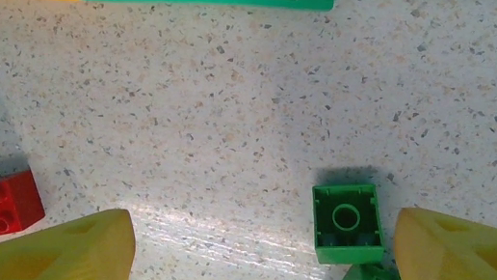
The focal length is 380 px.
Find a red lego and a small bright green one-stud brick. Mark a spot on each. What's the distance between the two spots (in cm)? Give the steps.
Red lego: pixel (0, 207), depth ≈ 21.9 cm
Small bright green one-stud brick: pixel (347, 219), depth ≈ 18.5 cm
Gap across the image ≈ 19.5 cm
Depth gap = 21.9 - 18.5 = 3.4 cm
Total distance = √(gap across the image² + depth gap²) = √(19.5² + 3.4²) = 19.8 cm
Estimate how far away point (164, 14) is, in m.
0.207
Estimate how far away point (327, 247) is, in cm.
17.4
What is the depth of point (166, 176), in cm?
21.9
